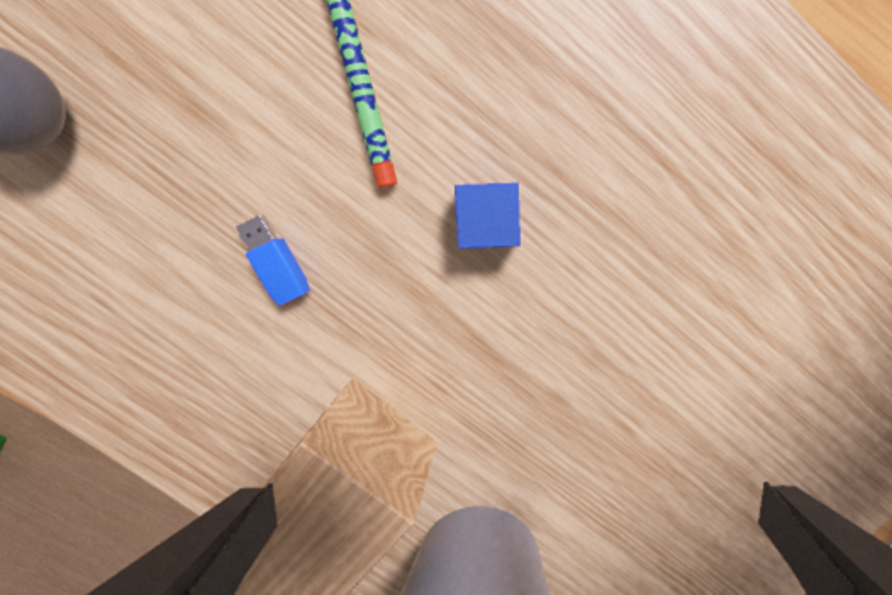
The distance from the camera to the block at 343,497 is 6.9 inches.
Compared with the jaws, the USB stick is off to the left.
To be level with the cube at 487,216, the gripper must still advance 4.2 inches.
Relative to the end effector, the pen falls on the left.
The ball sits 8.8 inches from the gripper's fingertips.
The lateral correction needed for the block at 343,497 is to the left.
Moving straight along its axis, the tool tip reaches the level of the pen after 4.9 inches.
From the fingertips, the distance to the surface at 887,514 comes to 10.0 inches.
